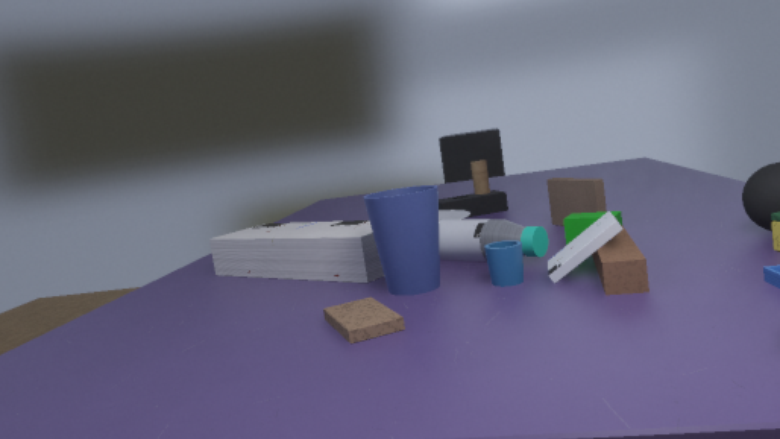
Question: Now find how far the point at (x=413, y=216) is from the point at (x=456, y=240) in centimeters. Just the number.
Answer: 11.5

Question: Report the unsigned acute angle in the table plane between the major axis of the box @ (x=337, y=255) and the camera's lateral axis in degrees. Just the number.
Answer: 38

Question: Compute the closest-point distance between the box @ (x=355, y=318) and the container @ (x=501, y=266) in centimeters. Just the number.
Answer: 10.7

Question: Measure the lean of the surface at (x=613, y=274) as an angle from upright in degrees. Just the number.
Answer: 0

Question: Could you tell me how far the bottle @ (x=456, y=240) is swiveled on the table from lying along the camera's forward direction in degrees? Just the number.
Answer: 46

